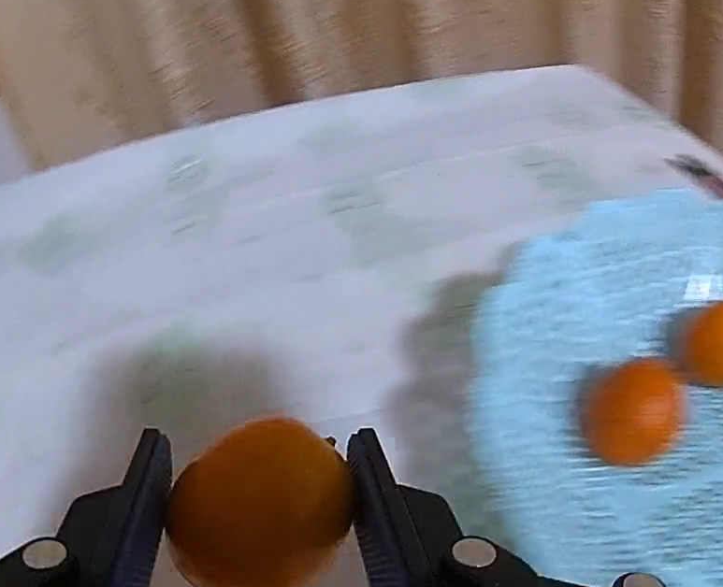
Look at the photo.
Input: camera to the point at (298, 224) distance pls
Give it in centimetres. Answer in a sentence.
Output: The range from the camera to the point at (298, 224) is 34.9 centimeters.
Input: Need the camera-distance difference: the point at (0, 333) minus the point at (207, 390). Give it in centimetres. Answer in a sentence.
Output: Along the viewing axis, the point at (0, 333) lies beyond the point at (207, 390) by 5.1 centimeters.
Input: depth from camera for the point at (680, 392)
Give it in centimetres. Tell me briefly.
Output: The point at (680, 392) sits 17.7 centimeters from the camera.
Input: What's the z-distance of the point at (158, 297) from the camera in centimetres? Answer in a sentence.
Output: Judging by eye, the point at (158, 297) is 31.3 centimeters from the camera.
